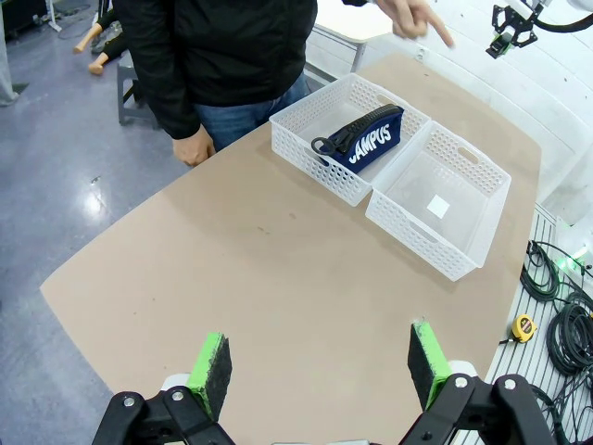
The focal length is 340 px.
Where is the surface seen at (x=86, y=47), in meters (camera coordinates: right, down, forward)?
(-1.854, -1.588, 2.263)

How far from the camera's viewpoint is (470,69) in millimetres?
1654

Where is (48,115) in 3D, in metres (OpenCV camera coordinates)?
(-1.693, -0.763, 1.767)

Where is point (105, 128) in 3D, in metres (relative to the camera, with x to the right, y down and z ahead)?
(-1.174, -0.607, 1.780)

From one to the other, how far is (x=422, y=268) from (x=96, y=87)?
2445 mm

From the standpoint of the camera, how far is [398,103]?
0.673 m

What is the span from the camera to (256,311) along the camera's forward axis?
43.8 centimetres

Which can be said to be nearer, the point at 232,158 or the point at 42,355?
the point at 232,158

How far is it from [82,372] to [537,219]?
173.4 centimetres

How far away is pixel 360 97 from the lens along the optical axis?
72.2cm

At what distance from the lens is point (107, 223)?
56.78 inches

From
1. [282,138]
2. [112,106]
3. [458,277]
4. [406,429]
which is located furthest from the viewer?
[112,106]

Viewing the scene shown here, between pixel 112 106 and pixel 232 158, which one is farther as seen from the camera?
pixel 112 106

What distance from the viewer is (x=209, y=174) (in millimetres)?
556

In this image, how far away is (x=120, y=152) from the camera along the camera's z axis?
1.695m

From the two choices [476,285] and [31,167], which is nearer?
[476,285]

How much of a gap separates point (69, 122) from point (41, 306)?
1.245m

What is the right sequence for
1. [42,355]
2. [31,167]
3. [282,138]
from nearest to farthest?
[282,138] < [42,355] < [31,167]

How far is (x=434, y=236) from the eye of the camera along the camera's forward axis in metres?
0.470

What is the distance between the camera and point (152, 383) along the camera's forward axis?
35.8 cm

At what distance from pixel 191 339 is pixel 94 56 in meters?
2.848

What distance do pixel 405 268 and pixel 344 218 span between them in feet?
0.425

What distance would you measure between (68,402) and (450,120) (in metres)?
1.637
